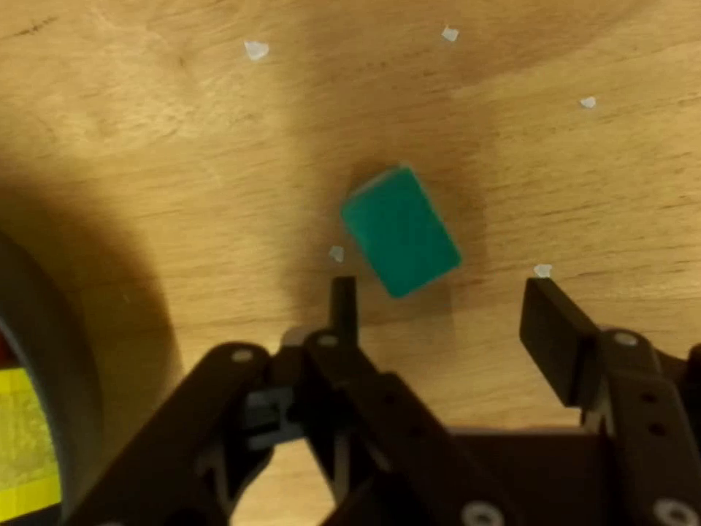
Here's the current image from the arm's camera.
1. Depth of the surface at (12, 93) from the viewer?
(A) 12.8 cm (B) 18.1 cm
(B) 18.1 cm
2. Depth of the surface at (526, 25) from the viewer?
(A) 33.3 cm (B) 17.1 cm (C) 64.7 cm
(B) 17.1 cm
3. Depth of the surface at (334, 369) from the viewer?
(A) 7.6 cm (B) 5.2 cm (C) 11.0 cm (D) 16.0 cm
(C) 11.0 cm
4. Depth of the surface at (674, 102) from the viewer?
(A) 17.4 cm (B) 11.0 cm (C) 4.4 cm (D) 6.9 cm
(A) 17.4 cm
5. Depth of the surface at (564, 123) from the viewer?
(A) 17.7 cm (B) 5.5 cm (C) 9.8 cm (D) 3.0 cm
(A) 17.7 cm
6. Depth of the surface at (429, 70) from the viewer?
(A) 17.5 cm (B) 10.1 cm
(A) 17.5 cm
